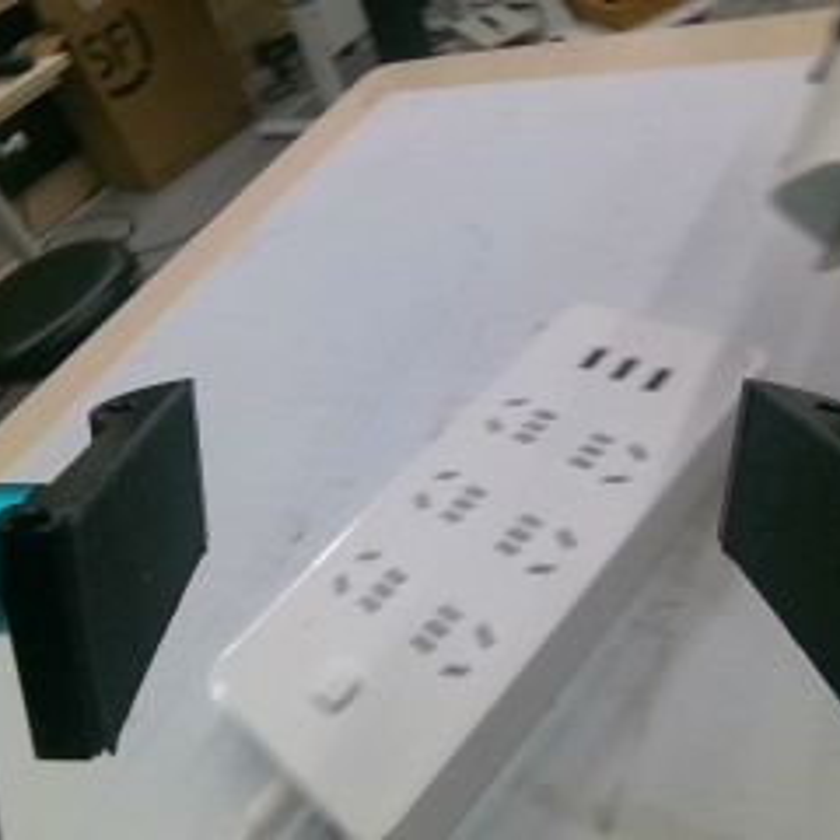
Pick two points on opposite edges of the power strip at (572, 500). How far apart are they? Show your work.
Actual span ≈ 21.1 cm
Edge pixels: (295, 785), (723, 347)
Span in the image = √((723 - 295)² + (785 - 347)²) = 612 px
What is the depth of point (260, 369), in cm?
42.0
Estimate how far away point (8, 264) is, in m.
1.789
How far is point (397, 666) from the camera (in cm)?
23.2
